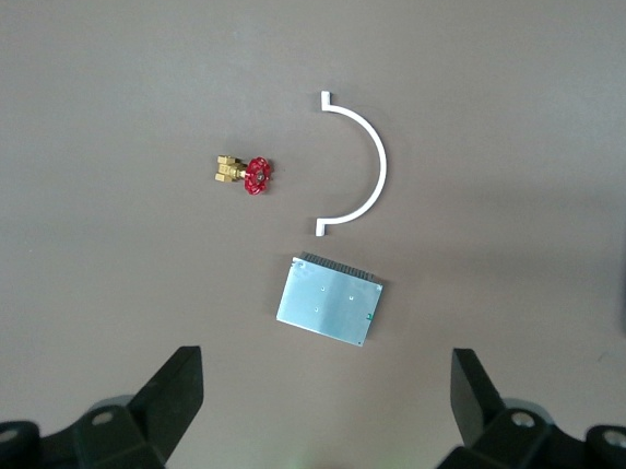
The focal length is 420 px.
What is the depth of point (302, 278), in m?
0.59
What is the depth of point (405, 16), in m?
0.56
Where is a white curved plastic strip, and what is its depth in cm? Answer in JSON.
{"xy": [326, 107], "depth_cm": 56.7}
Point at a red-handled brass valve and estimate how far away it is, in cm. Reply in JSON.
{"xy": [256, 173], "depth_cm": 56.5}
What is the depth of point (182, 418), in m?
0.13
